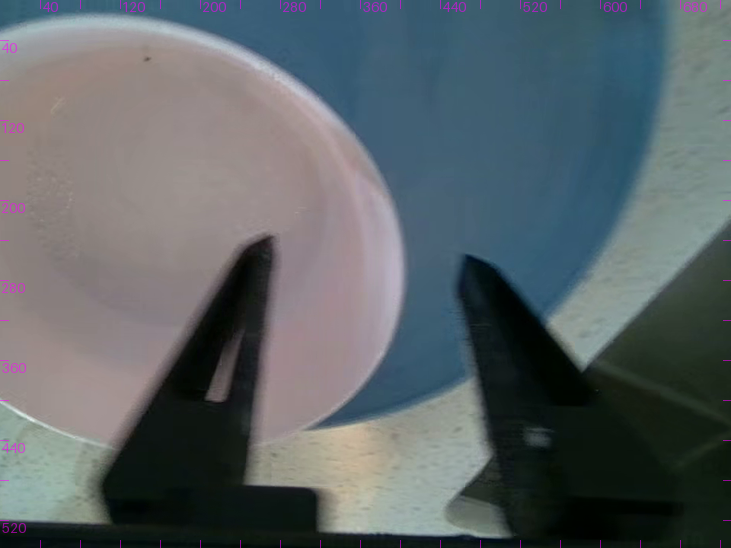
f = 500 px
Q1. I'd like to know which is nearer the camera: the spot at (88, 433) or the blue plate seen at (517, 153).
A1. spot at (88, 433)

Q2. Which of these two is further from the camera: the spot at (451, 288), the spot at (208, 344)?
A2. spot at (451, 288)

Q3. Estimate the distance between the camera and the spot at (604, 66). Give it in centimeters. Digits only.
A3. 14.5

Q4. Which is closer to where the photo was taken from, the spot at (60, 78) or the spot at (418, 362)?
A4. spot at (60, 78)

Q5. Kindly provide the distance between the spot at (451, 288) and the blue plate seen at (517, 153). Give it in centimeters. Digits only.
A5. 5.1

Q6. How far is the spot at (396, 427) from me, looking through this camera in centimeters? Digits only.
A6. 23.0

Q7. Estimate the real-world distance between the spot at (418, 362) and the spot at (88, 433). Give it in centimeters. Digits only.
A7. 11.3

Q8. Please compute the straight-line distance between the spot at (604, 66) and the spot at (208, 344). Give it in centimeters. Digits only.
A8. 13.2

